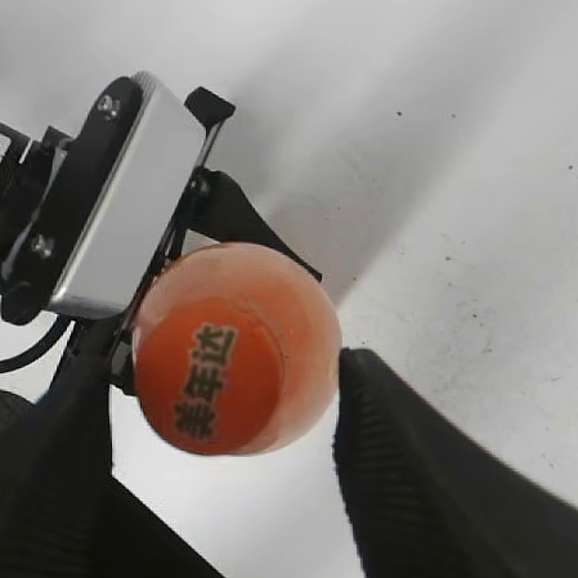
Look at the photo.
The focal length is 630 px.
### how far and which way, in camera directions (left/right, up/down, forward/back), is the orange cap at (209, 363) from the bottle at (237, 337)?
Left by 5 mm, then down by 5 mm, then back by 1 mm.

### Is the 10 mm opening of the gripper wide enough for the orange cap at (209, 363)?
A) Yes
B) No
B)

